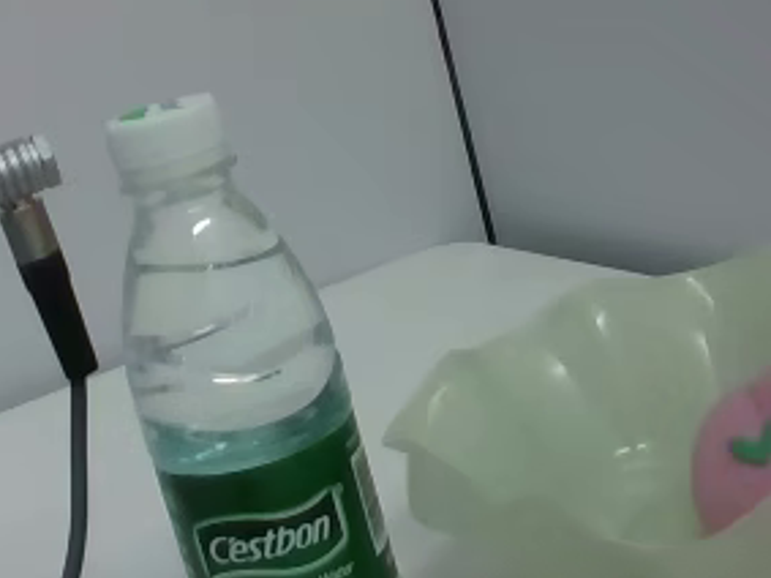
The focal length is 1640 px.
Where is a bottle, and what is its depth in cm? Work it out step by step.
Location: (232, 361)
Edge pixels: (148, 438), (344, 380)
Apparent size = √((344 − 148)² + (438 − 380)²) = 204 px
True size ≈ 5.7 cm
Distance = focal length × true size / apparent size = 1640 × 5.7 / 204 = 45.8 cm
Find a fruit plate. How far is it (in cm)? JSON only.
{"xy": [548, 437], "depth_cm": 55.8}
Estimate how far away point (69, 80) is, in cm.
84.8
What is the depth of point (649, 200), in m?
0.80
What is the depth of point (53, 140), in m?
0.85
